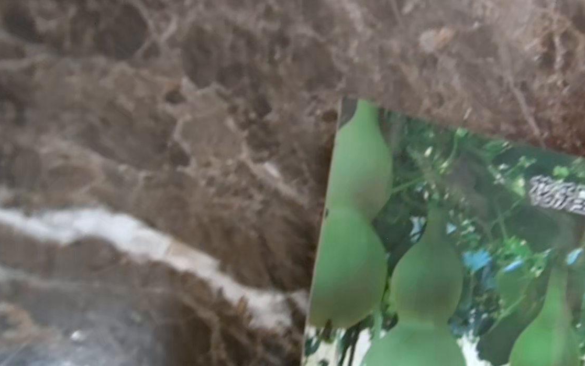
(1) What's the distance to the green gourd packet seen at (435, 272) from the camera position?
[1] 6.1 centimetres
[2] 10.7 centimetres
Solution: 2
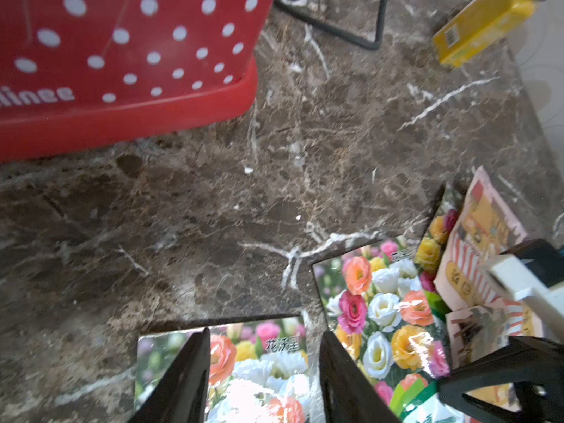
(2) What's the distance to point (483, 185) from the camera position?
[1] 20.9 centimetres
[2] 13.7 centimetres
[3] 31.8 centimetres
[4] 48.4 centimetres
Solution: 3
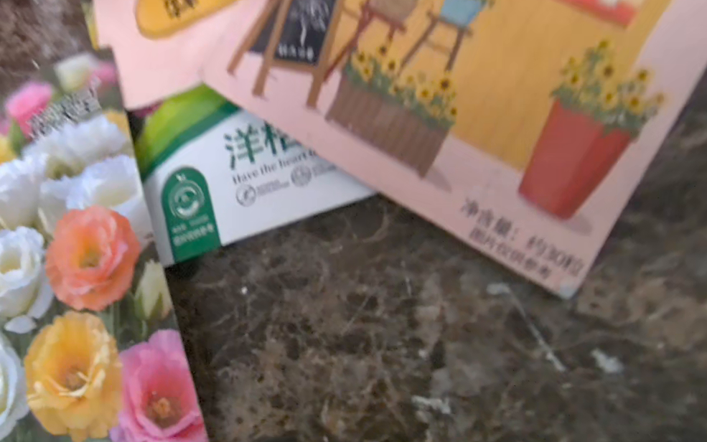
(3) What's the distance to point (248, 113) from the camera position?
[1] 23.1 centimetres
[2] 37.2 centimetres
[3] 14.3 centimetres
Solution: 3
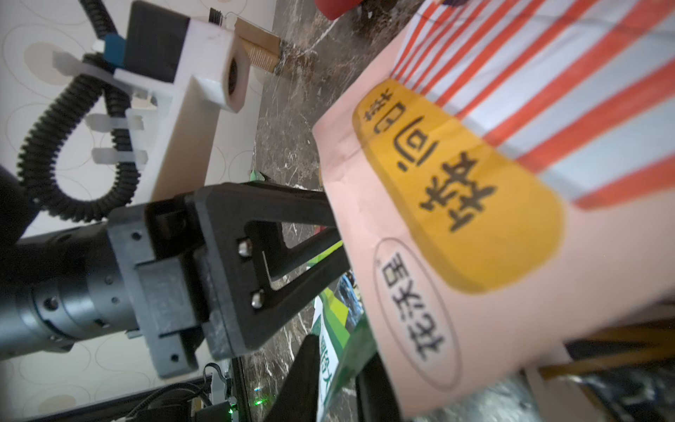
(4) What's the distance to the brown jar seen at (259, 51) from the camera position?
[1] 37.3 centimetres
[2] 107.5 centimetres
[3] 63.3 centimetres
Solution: 1
